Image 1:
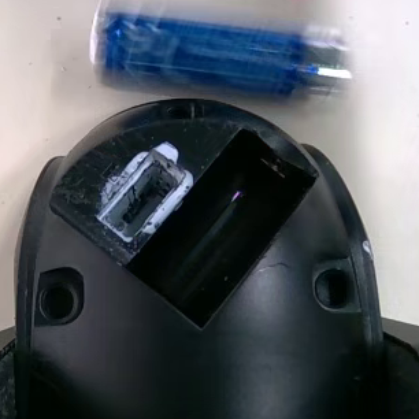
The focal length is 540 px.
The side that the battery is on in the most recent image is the left.
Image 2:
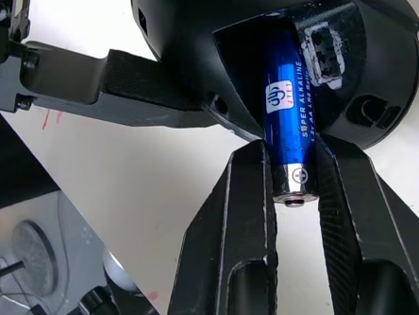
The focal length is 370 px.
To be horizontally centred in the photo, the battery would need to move left.
